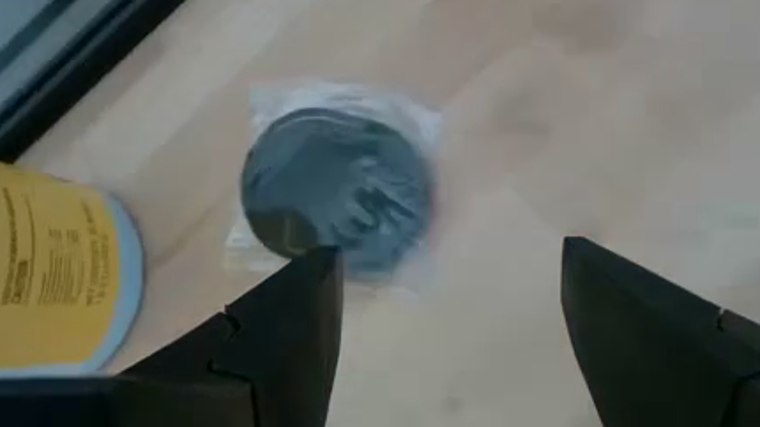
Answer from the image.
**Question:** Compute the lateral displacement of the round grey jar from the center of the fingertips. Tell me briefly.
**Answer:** From here, 3.7 cm left.

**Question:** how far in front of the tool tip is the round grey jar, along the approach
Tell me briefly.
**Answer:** 15.3 cm.

